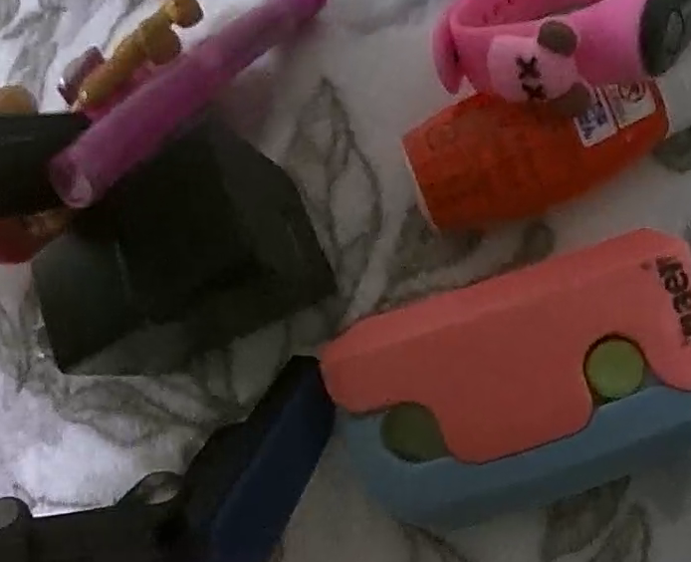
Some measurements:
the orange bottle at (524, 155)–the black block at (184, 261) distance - 6.4 centimetres
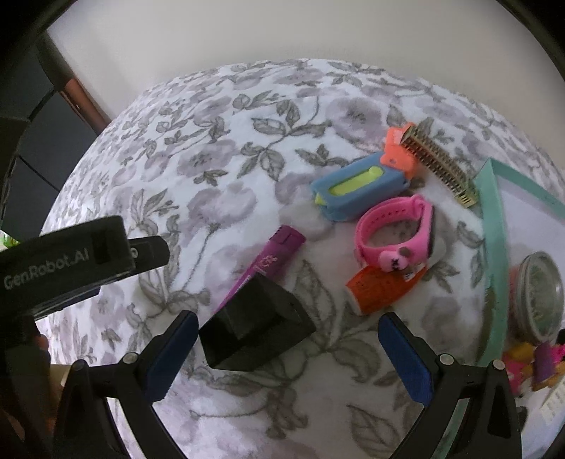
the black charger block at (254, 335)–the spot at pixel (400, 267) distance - 8.0 centimetres
